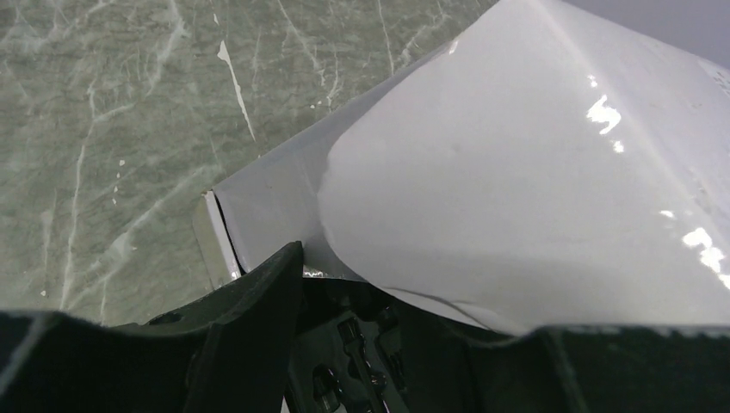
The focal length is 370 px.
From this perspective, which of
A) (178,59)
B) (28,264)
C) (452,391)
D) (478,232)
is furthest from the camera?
(178,59)

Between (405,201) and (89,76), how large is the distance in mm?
288

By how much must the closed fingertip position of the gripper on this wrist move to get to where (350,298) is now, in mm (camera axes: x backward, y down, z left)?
(-110, 45, 3)

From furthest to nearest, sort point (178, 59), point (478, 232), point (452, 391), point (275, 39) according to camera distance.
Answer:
point (275, 39) → point (178, 59) → point (478, 232) → point (452, 391)

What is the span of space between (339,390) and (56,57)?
30.3cm

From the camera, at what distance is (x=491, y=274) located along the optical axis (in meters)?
0.09

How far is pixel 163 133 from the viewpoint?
0.928ft

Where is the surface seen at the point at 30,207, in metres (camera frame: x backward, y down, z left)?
(-0.226, -0.001, 0.205)

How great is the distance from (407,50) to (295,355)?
15.66 inches

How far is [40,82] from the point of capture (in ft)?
0.82

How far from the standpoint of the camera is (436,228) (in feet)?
0.31

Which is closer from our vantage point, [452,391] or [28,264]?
[452,391]

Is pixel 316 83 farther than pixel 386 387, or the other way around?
pixel 316 83

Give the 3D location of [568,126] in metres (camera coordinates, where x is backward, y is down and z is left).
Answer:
(-0.079, -0.018, -0.044)

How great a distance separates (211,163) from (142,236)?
0.07m

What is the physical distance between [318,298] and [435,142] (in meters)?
0.18

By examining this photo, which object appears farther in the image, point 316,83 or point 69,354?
point 316,83

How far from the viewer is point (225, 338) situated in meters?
0.07

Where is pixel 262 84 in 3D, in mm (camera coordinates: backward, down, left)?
(-344, -115, 94)

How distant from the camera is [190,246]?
267 millimetres

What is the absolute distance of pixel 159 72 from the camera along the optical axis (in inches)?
11.67

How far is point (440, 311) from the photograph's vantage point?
0.08 metres

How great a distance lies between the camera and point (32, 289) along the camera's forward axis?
215mm

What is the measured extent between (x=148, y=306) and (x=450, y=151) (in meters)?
0.24

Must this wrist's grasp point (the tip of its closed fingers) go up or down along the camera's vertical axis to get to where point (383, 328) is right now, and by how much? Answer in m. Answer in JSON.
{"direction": "down", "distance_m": 0.068}

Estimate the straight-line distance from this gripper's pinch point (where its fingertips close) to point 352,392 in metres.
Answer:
0.14

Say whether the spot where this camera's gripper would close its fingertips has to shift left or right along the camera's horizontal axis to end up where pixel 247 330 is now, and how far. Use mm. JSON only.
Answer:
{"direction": "left", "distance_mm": 20}
